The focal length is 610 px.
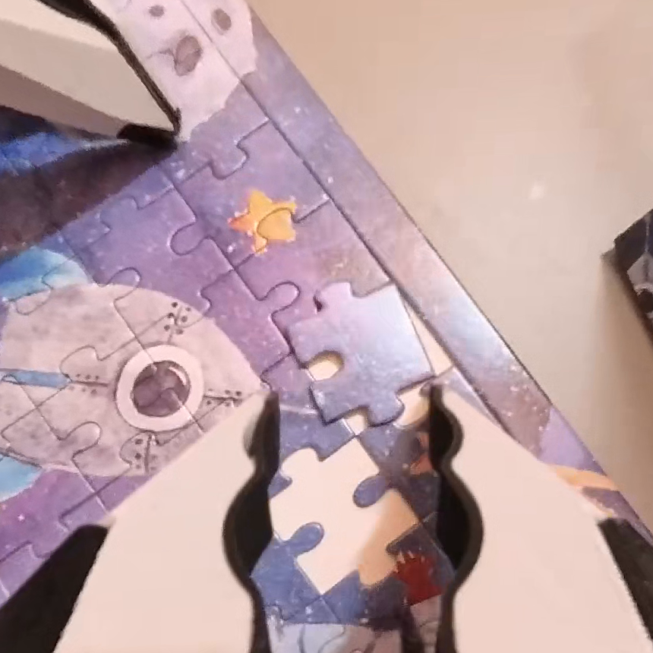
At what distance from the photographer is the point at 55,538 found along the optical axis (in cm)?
15.1

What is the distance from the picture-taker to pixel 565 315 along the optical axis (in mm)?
160

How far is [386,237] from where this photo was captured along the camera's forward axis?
0.556 ft

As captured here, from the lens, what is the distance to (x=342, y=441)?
0.154 meters

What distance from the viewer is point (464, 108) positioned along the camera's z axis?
0.179m

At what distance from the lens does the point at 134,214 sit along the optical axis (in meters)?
0.175

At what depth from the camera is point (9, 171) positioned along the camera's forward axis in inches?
7.10

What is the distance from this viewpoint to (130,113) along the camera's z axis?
162 mm
